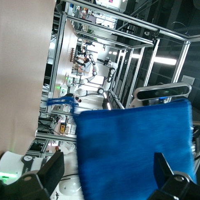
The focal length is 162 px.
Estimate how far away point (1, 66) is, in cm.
60.4
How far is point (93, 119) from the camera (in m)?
0.154
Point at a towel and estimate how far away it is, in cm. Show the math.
Location: (134, 149)
Edges: (77, 160), (190, 146)
Span in pixels = √((190 - 77)² + (160 - 146)²) = 114 px
Physical span ≈ 11.8 cm
Depth = focal length × physical span / span in pixels = 162 × 11.8 / 114 = 16.8 cm
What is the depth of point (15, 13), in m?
0.642
